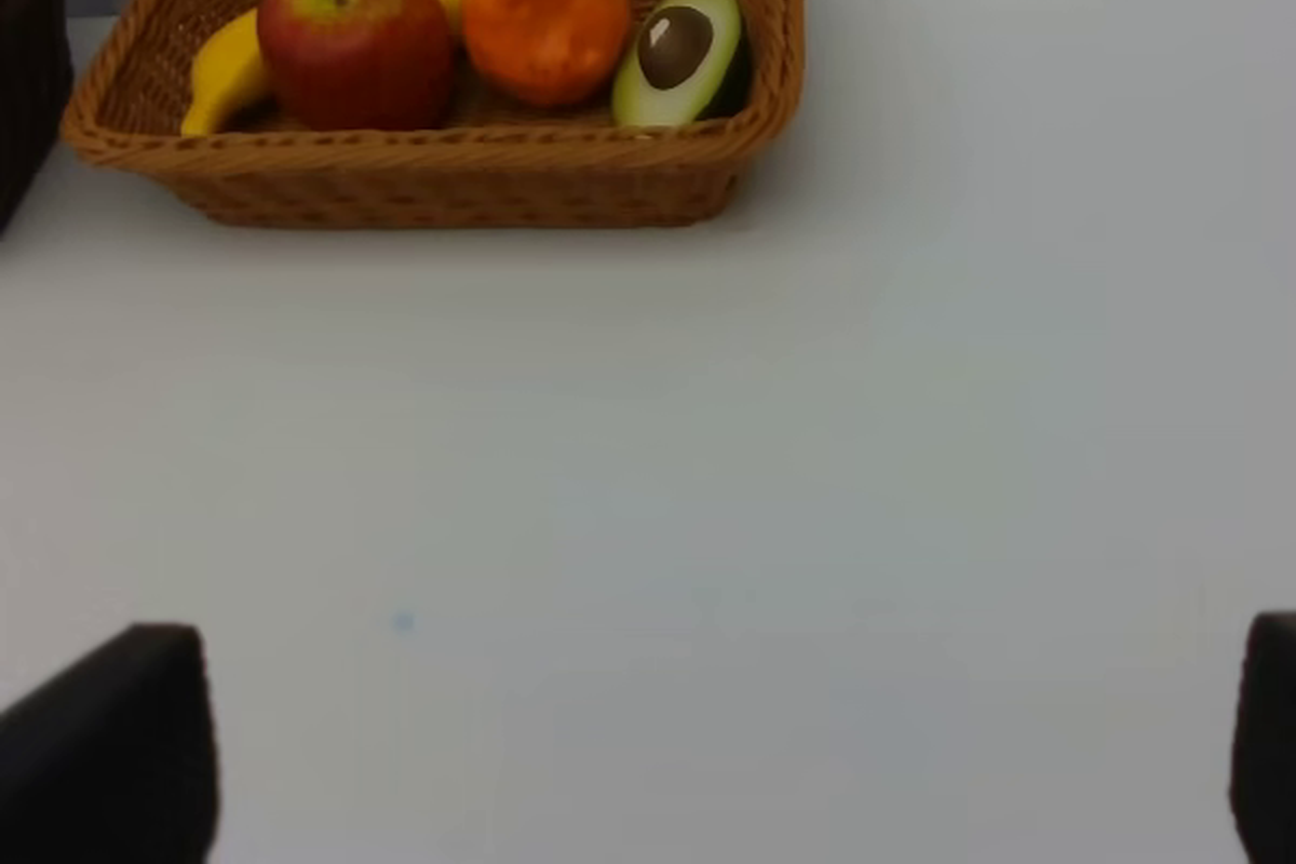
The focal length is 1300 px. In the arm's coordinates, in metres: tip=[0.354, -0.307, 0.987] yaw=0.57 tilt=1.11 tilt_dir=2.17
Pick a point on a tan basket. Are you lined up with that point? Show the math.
Tan basket: at (454, 186)
Going straight down, the gripper lands: below the picture
Gap right in the picture ≈ -0.110 m
Gap up in the picture ≈ 0.339 m
Picture right, in the arm's axes = (cos(yaw), sin(yaw)) = (cos(0.57), sin(0.57)) = (0.842, 0.540)
Picture up, in the arm's axes = (-sin(yaw), cos(yaw)) = (-0.540, 0.842)
Move = gap right × picture right + gap up × picture up = -0.110 × (0.842, 0.540) + 0.339 × (-0.540, 0.842) = (-0.276, 0.226) m
Target = tip + move = (0.354, -0.307) + (-0.276, 0.226) = (0.078, -0.081) m
Distance to move = √((-0.276)² + 0.226²) = 0.357 m
Lined up (within 0.02 m)? 0.357 ≥ 0.02, so no
